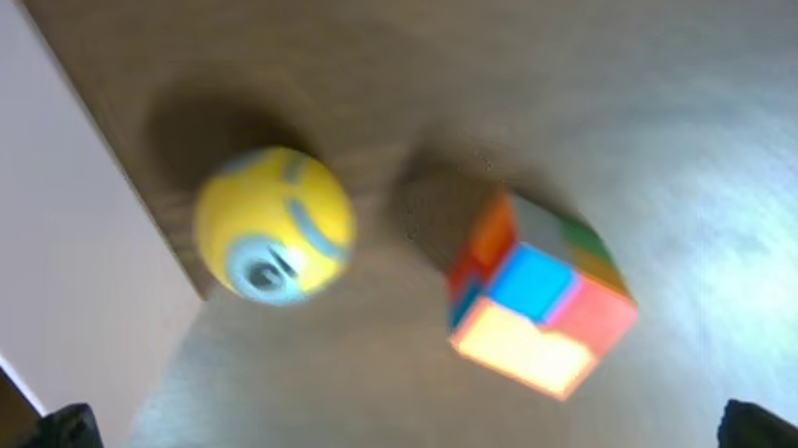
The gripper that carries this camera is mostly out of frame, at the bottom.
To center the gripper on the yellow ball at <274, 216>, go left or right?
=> left
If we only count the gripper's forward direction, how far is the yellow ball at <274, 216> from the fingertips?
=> ~11 centimeters
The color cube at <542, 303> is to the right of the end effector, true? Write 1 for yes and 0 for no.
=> 1
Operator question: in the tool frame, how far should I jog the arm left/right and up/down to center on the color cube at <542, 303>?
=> right 5 centimeters, then down 5 centimeters
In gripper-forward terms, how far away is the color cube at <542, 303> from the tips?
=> ~11 centimeters
